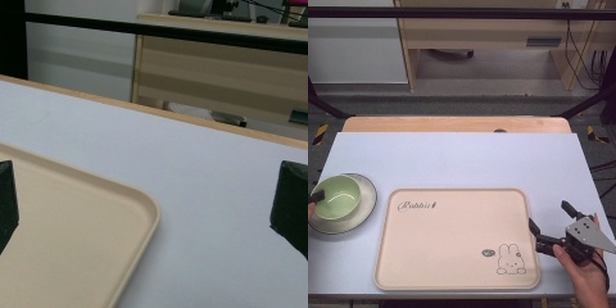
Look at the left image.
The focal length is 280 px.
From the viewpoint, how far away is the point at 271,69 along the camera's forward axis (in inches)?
49.47

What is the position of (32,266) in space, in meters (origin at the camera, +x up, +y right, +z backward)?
(-0.075, -0.081, -0.177)

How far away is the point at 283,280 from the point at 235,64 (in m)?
1.23

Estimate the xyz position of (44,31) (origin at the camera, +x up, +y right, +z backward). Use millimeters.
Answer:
(692, -617, -1502)

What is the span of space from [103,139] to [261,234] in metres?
0.21

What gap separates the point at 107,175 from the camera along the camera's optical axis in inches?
11.36

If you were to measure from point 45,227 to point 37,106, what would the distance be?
29.3cm

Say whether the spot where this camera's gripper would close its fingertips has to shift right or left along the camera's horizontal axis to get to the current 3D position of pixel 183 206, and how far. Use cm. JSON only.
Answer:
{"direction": "right", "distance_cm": 3.1}

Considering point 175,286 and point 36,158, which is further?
point 36,158

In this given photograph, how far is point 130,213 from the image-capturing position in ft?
0.78

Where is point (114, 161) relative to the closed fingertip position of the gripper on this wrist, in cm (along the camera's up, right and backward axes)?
(-0.2, -4.0, -20.3)

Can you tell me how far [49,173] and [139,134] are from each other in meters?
0.15

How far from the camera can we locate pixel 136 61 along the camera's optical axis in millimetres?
1432

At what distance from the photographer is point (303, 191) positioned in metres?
0.09

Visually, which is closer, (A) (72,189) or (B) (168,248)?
(B) (168,248)

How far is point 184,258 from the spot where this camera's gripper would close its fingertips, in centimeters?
11.8

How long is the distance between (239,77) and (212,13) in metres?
0.59

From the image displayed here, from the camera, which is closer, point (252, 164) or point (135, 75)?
point (252, 164)

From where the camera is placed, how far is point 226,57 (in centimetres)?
129.5

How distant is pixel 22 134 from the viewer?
348 mm

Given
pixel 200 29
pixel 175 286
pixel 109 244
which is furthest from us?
pixel 200 29

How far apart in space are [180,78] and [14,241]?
4.323ft

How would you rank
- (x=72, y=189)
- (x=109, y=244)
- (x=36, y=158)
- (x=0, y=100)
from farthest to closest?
(x=0, y=100) > (x=36, y=158) > (x=72, y=189) > (x=109, y=244)

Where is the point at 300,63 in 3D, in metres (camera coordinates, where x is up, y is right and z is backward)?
(0.369, 0.592, -1.211)

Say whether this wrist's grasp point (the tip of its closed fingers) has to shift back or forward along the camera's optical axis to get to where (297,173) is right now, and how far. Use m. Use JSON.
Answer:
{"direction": "back", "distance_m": 0.021}

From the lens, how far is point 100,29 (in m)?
1.18

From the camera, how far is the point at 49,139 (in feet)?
1.12
